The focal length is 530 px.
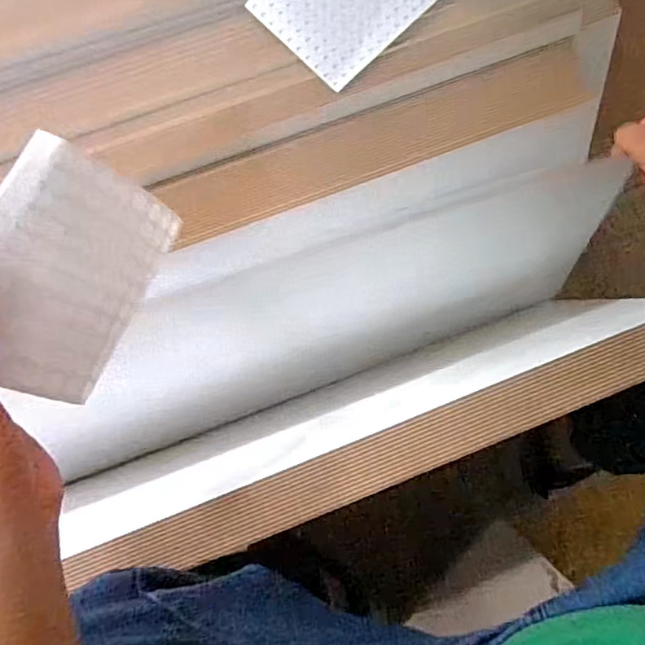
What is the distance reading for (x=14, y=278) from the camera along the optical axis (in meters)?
0.273

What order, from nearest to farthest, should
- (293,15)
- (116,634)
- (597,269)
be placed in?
(116,634)
(293,15)
(597,269)

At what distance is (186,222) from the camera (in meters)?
0.479

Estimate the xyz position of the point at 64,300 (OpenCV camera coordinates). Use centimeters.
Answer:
(-13.4, -1.2, 29.2)

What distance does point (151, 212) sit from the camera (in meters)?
0.320

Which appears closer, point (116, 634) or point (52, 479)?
point (52, 479)

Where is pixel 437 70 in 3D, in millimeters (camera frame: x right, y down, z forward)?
(106, -232, 468)

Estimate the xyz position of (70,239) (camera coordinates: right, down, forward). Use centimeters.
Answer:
(-13.0, -4.4, 28.8)

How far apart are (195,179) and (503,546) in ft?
1.495

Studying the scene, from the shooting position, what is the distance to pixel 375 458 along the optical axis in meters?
0.418

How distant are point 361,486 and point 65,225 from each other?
10.77 inches

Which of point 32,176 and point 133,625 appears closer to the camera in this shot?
point 32,176

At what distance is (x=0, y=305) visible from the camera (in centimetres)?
26.9

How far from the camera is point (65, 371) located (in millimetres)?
300

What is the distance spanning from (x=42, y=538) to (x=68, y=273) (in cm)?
12.7

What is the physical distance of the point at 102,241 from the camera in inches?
11.84

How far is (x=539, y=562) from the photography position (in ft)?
1.704

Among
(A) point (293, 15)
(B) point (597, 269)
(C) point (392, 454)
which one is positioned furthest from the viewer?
(B) point (597, 269)

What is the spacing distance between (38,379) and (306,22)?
0.386 m

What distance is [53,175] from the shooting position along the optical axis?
0.278 meters

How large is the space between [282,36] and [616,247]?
58.3cm

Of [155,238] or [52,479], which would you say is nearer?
[52,479]

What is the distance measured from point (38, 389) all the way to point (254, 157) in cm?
28.0
